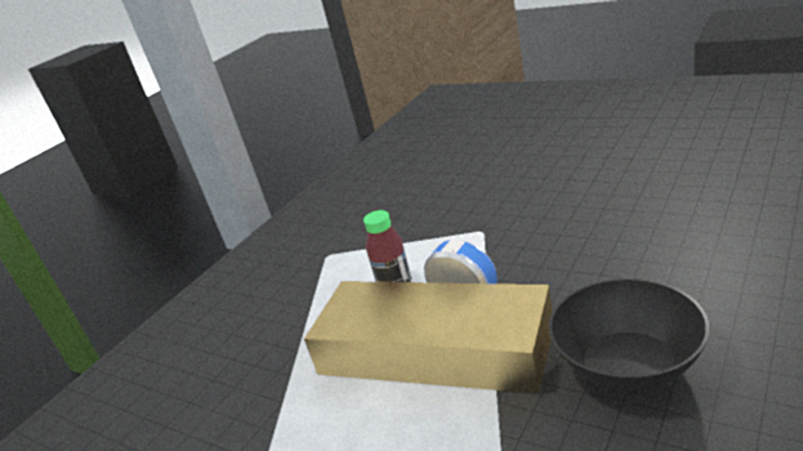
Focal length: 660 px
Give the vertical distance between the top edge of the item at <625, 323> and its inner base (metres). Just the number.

0.048

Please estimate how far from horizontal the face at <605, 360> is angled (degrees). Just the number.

0

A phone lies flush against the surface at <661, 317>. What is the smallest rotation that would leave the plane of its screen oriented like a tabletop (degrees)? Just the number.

56

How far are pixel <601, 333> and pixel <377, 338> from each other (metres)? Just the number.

0.238

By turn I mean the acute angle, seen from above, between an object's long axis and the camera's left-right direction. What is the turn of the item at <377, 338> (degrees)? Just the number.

19

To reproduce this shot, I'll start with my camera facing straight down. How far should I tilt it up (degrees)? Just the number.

61

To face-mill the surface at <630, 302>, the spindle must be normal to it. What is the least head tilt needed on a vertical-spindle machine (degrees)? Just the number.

60

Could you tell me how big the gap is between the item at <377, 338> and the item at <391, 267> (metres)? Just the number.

0.012

